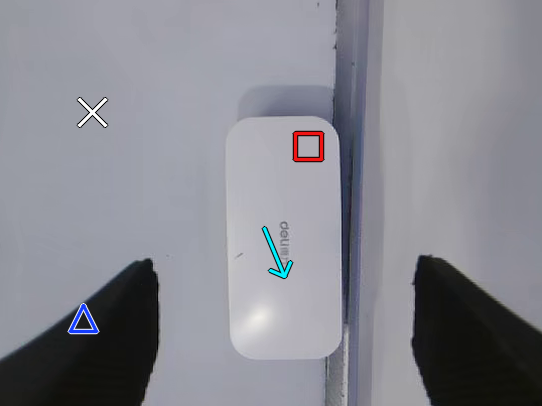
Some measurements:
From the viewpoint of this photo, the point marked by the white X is 293 mm away.
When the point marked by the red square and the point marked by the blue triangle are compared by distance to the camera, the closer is the point marked by the blue triangle.
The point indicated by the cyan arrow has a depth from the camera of 270 mm.
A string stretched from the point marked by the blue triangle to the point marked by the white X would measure 226 mm.
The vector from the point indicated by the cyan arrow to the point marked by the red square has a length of 72 mm.
